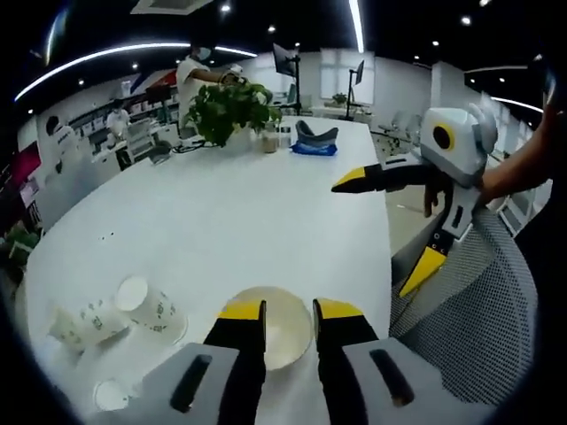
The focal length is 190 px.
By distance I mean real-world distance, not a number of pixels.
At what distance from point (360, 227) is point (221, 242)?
0.266 meters

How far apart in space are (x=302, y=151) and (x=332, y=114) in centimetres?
330.2

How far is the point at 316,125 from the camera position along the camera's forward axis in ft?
4.244

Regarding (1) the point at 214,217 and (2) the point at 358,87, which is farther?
(2) the point at 358,87

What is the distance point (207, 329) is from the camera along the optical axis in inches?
7.46

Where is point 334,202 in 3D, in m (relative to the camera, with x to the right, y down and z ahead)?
(0.108, -0.023, 0.426)

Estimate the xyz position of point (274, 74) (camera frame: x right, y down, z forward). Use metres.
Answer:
(-0.426, -4.208, 4.605)

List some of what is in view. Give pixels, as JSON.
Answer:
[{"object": "mesh chair", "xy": [478, 310]}]

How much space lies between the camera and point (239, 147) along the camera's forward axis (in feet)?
2.386

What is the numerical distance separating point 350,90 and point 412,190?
174.2 cm

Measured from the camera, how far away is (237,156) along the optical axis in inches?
27.85

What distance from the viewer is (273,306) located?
0.445 feet

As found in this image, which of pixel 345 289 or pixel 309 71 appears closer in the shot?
pixel 345 289

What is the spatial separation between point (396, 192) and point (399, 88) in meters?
3.867

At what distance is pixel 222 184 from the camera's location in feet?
1.659

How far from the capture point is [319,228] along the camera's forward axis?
351 mm

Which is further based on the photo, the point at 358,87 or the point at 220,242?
the point at 358,87

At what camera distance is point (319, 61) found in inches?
166.59
